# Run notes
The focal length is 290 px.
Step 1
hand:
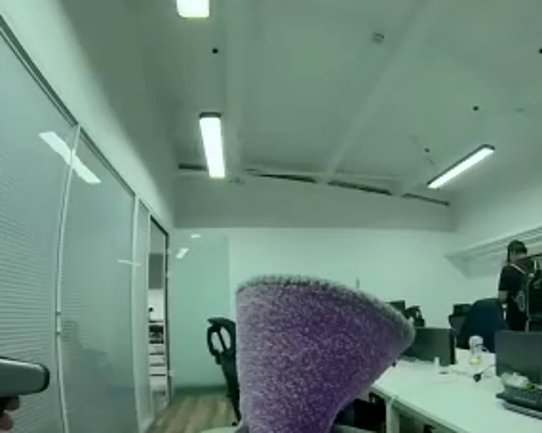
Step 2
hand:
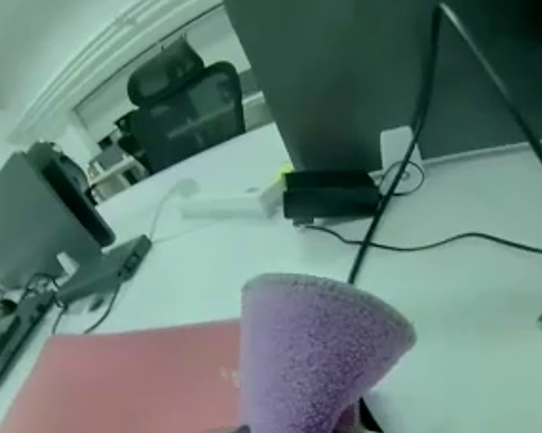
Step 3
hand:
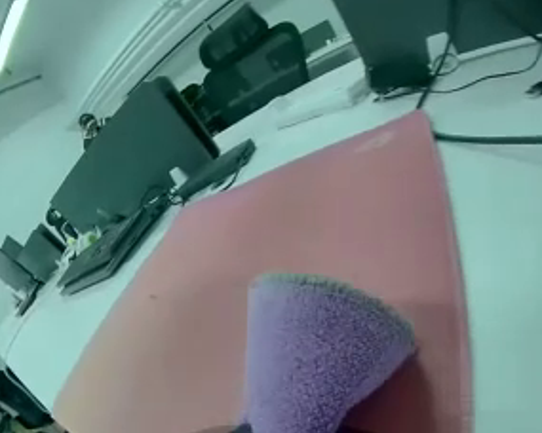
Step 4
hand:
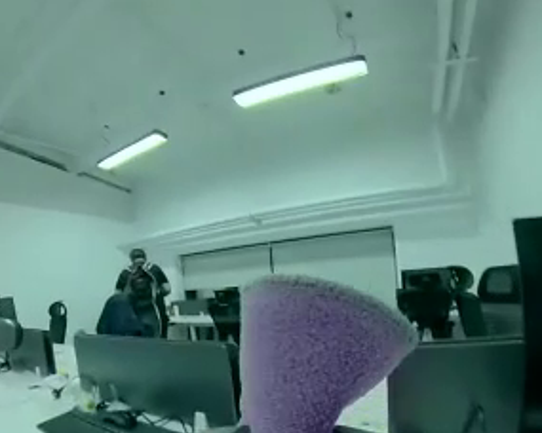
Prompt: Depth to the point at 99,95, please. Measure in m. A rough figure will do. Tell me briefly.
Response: Its depth is about 3.2 meters.

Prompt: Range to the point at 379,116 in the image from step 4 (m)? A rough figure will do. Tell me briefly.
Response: Close to 3.3 meters.

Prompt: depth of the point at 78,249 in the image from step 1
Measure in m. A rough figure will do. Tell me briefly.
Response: Its depth is about 1.7 meters.

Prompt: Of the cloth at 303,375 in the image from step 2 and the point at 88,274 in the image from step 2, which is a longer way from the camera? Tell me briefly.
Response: The point at 88,274 in the image from step 2 is more distant.

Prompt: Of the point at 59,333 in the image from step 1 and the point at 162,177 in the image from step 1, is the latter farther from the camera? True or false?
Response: true

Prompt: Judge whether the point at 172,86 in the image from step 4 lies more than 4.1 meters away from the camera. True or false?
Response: false

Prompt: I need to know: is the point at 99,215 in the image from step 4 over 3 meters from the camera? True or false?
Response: true

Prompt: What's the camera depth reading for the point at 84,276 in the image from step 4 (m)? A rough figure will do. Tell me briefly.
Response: I'd say 4.0 meters.

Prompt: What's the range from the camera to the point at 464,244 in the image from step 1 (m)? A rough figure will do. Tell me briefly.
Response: Close to 4.7 meters.

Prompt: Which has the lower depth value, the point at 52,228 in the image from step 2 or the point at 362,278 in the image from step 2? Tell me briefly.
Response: The point at 362,278 in the image from step 2 is closest.

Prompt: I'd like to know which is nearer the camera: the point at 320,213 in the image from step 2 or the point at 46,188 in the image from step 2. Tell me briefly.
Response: The closer one is the point at 320,213 in the image from step 2.

